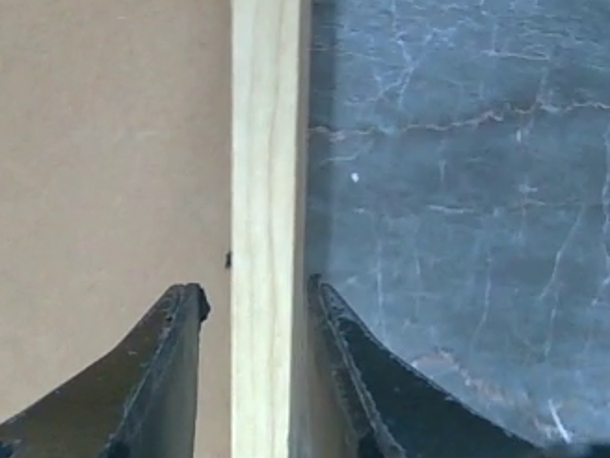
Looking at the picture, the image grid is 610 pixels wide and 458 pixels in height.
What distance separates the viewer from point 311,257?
0.207 m

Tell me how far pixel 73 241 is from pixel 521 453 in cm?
15.9

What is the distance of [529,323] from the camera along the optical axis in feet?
0.662

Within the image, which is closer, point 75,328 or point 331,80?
point 331,80

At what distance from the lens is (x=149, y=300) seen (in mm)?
215

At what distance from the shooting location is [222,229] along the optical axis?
205 mm

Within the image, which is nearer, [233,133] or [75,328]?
[233,133]

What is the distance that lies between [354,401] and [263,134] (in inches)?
4.30

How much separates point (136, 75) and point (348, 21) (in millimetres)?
53

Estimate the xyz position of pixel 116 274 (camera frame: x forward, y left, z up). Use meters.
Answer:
(0.213, 0.051, -0.012)

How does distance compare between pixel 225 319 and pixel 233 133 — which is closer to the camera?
pixel 233 133

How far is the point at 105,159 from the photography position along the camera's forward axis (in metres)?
0.203

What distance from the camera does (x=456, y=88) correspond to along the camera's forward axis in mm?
188

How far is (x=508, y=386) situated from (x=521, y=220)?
0.044 metres

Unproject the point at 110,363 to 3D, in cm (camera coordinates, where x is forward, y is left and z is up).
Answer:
(10.1, 2.5, -1.7)

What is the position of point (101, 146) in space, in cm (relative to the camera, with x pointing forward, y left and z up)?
(20.2, 5.2, 2.1)

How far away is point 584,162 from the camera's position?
0.188m

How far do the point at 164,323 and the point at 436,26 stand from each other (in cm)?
10.3

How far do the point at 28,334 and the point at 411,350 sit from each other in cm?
10.6

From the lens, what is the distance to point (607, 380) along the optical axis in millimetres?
203

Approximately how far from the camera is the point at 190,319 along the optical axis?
4.97 inches
